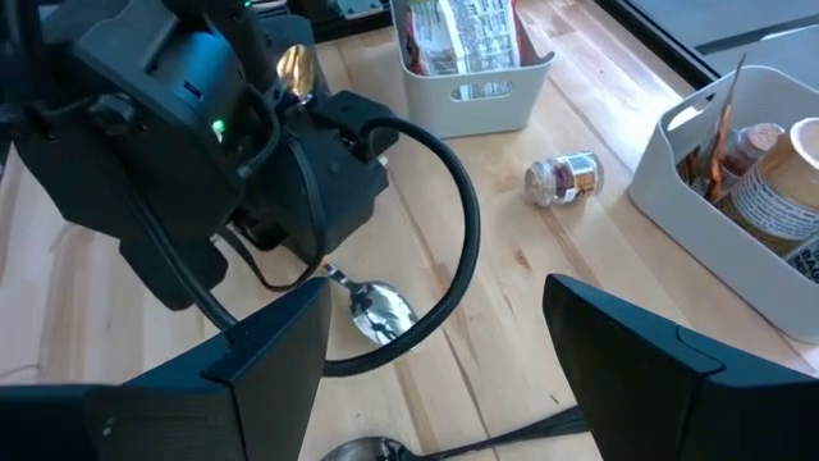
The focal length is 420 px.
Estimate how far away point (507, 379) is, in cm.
29.4
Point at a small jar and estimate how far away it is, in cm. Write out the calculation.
Position in the image: (564, 178)
Edge pixels: (524, 187), (603, 171)
Apparent size = √((603 − 524)² + (187 − 171)²) = 81 px
Real size ≈ 6.5 cm
Distance = focal length × real size ÷ apparent size = 420 × 6.5 ÷ 81 = 33.7 cm
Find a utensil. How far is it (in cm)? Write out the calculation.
Position in the image: (385, 315)
Edge pixels: (351, 313), (381, 282)
Apparent size = √((381 − 351)² + (313 − 282)²) = 43 px
Real size ≈ 3.3 cm
Distance = focal length × real size ÷ apparent size = 420 × 3.3 ÷ 43 = 32.2 cm
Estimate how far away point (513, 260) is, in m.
0.35
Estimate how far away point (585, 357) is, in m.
0.10
